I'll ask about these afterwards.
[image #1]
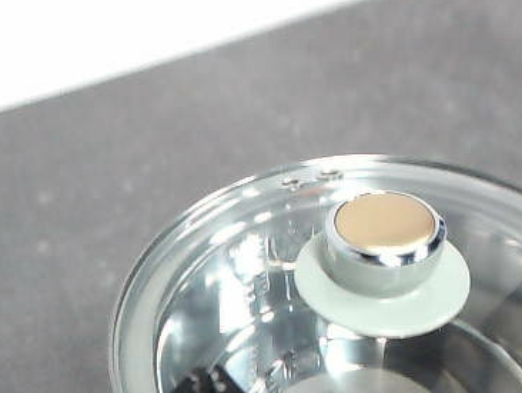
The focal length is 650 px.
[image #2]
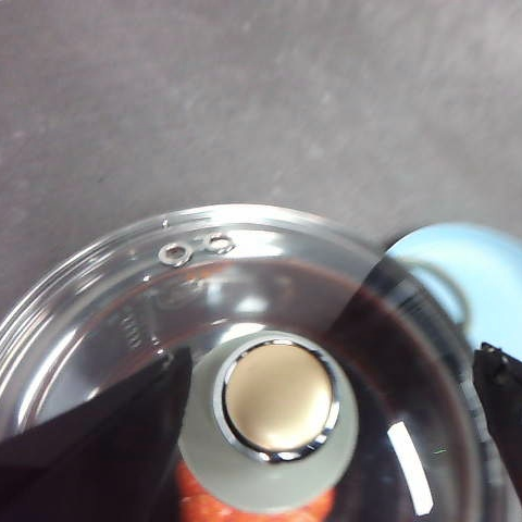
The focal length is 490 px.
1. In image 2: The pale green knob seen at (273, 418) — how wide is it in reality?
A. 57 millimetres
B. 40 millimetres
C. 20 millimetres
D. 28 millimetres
B
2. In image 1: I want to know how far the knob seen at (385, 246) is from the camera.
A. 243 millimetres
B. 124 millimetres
A
